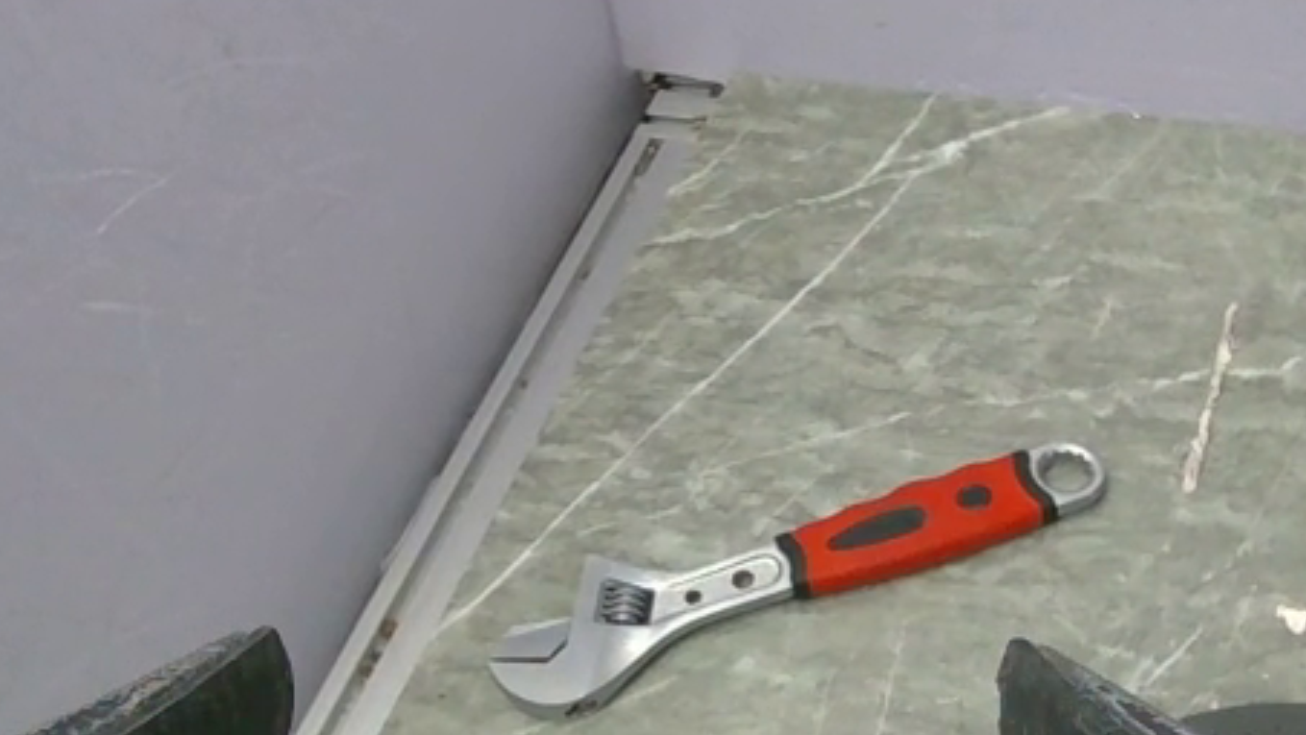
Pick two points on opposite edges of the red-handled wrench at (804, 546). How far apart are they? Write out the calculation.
Actual size ≈ 24.5 cm
Endpoints: (493, 673), (1056, 444)
Apparent size = sqrt((1056 - 493)^2 + (673 - 444)^2) = 608 px
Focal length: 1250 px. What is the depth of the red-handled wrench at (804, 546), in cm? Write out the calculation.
Distance from the camera = focal length * actual size / apparent size = 1250 * 24.5 / 608 = 50.4 cm
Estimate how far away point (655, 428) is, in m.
0.560
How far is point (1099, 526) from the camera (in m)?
0.494
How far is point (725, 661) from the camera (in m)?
0.488
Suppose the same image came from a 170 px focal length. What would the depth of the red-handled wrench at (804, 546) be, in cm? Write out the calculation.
Distance from the camera = focal length * actual size / apparent size = 170 * 24.5 / 608 = 6.9 cm
